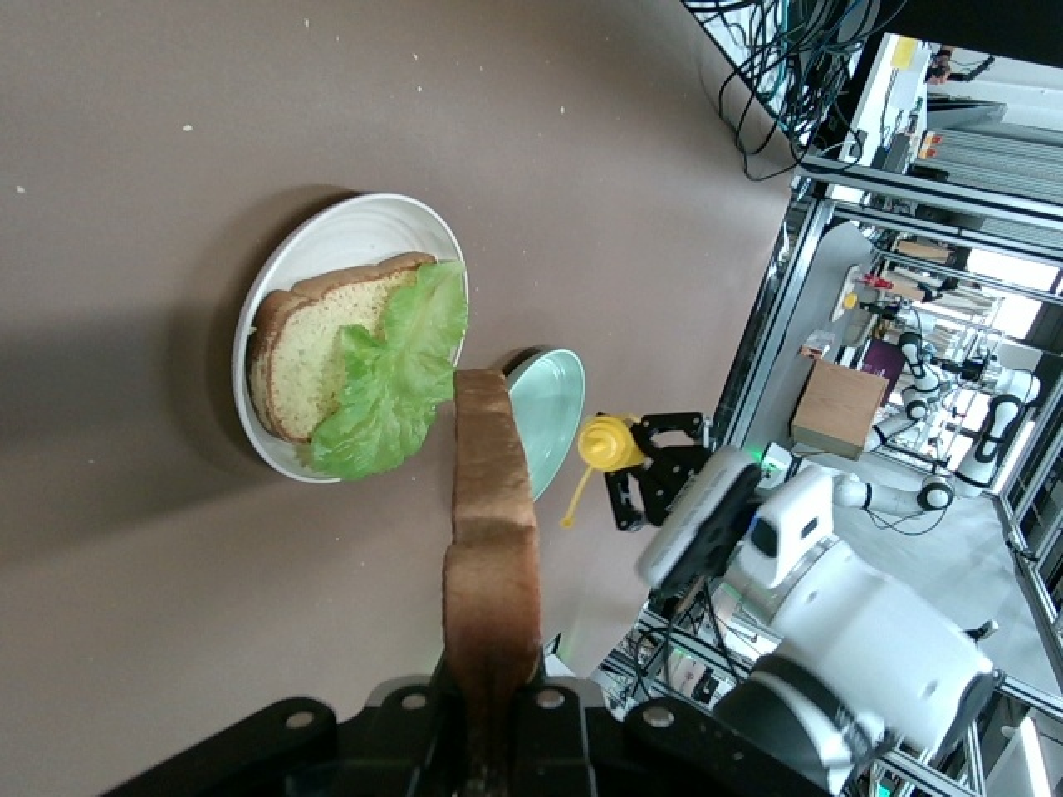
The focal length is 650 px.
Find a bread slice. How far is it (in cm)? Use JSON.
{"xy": [492, 598], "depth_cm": 11.8}
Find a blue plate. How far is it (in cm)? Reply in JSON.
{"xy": [548, 381], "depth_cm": 72.1}
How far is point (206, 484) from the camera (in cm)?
39.3
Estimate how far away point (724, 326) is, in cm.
137.7
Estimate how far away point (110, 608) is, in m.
0.368
